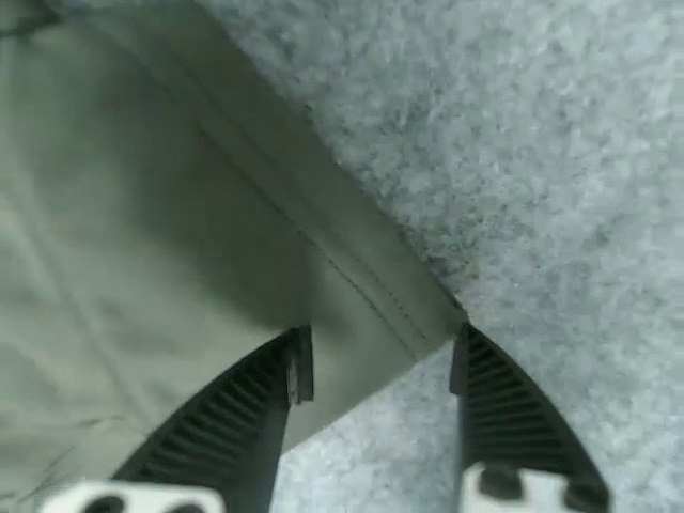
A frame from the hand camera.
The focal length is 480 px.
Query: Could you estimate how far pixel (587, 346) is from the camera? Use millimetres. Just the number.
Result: 142
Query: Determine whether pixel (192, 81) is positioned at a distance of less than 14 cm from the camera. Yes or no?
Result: yes
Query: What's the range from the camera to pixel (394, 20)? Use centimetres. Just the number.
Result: 11.4
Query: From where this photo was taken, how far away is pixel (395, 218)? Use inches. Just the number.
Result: 5.1
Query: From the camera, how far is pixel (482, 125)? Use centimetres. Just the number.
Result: 12.1
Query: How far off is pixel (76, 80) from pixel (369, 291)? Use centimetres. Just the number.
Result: 8.7
